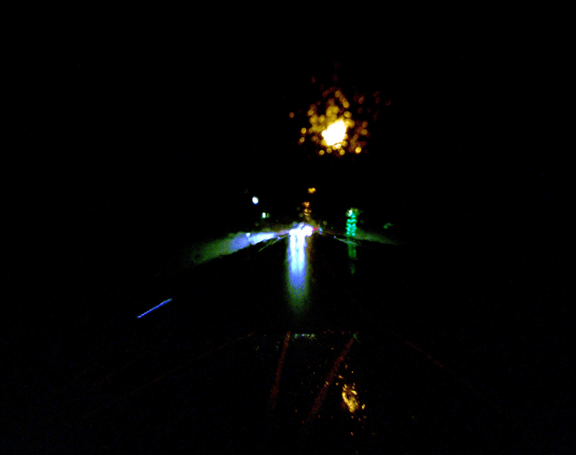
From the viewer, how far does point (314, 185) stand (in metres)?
16.3

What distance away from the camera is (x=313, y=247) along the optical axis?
15.7m

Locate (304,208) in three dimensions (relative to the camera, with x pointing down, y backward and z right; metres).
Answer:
(-3.97, -37.21, 2.79)

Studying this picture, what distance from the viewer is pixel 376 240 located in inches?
632

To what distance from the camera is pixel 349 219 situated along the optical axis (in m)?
25.5

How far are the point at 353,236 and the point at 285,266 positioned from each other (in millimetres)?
16165

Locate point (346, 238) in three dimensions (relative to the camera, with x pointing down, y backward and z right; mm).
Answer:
(972, -22505, 6394)

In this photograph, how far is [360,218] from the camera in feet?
68.3

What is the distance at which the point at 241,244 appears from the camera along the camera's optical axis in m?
14.1

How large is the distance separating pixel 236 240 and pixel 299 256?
15.0 feet

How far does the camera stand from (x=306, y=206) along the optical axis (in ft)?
108

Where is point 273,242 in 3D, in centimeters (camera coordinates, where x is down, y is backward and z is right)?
(141, -2147, -166)

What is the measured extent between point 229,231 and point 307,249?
18.8ft

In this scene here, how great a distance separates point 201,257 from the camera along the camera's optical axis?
8.18 m

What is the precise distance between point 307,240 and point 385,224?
991 cm

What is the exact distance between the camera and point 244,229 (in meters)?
15.7
